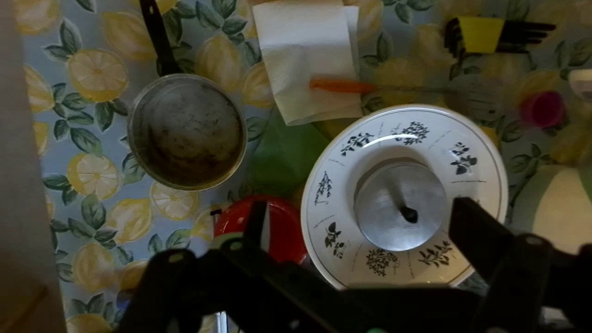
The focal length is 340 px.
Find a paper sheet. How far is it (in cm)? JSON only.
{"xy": [303, 51], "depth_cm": 50.9}
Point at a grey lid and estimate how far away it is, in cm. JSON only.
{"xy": [393, 221], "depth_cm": 53.7}
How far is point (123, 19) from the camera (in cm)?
47.7
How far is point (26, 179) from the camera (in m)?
1.34
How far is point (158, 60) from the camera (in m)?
0.49
